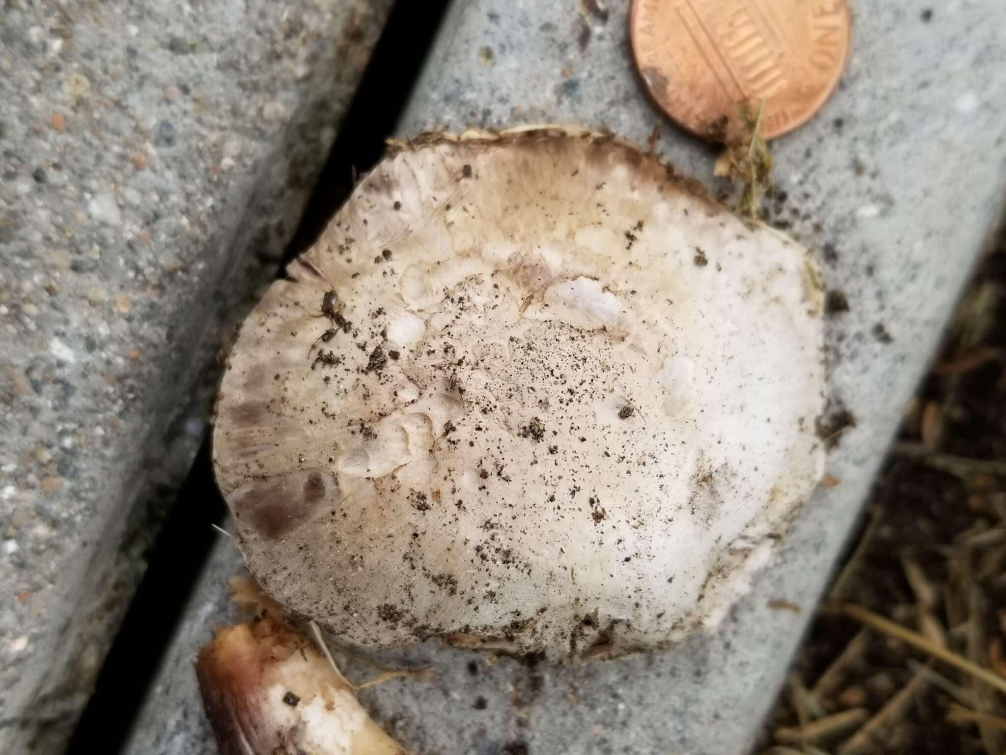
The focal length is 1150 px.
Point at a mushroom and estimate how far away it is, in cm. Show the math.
Position in the image: (525, 404)
Edge pixels: (218, 469), (817, 338)
Apparent span = sqrt((817 - 218)^2 + (469 - 338)^2) = 613 px
Actual span ≈ 5.3 cm
Depth = focal length * actual span / apparent span = 1150 * 5.3 / 613 = 9.9 cm
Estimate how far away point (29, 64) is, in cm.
11.1
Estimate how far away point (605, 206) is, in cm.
10.0
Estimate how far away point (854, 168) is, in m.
0.122
